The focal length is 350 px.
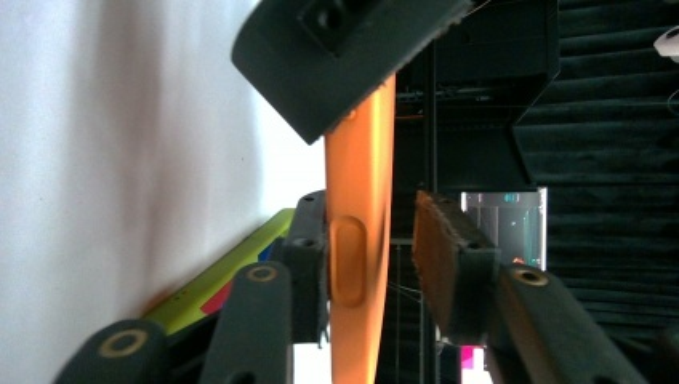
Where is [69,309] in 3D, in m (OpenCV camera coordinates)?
(-0.078, 0.034, 0.100)

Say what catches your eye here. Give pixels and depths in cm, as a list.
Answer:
- orange case (357, 240): 8.3 cm

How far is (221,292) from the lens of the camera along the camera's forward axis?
15.2 cm

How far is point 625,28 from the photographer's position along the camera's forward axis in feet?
5.750

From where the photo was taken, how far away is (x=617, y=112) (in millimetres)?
1803

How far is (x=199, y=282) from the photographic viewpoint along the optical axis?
5.86 inches

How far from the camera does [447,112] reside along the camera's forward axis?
4.497 ft

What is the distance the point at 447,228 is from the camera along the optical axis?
86 millimetres

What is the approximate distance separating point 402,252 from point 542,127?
1034 mm

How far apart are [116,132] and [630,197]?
2378mm

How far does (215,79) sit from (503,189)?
124.2cm

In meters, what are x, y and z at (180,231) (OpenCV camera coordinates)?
(-0.066, 0.016, 0.144)

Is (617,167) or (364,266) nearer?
(364,266)

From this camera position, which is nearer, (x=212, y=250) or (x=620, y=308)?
(x=212, y=250)

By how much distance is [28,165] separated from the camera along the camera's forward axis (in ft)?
0.297

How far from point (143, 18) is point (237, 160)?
7.8 centimetres

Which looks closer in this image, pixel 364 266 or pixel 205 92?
pixel 364 266

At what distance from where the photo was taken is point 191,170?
0.496 feet
